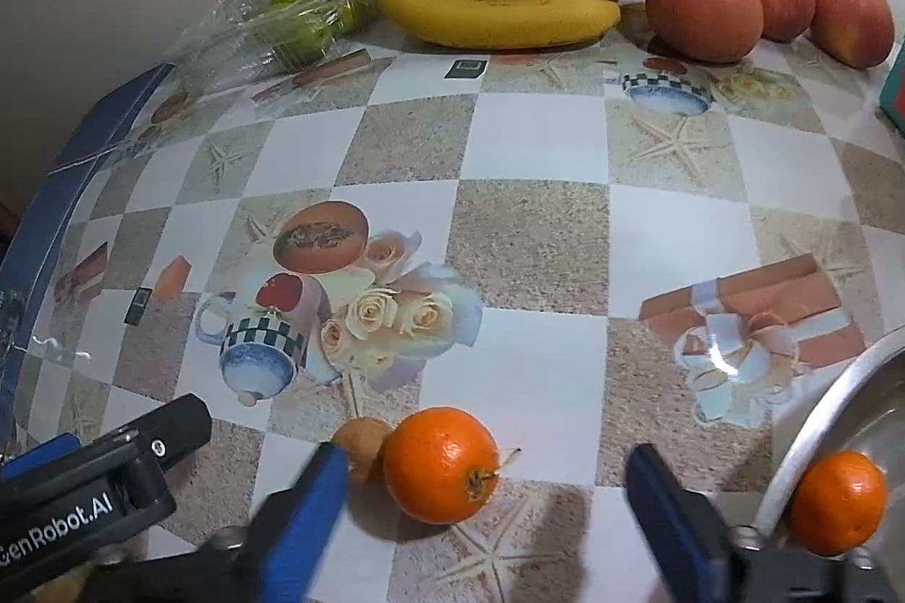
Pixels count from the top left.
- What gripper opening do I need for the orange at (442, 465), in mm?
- 35 millimetres.
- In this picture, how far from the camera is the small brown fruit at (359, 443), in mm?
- 136 millimetres.
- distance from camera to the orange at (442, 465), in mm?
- 120 millimetres.
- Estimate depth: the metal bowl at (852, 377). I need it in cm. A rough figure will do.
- 10 centimetres.
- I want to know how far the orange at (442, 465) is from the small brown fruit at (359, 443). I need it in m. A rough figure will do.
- 0.03 metres.
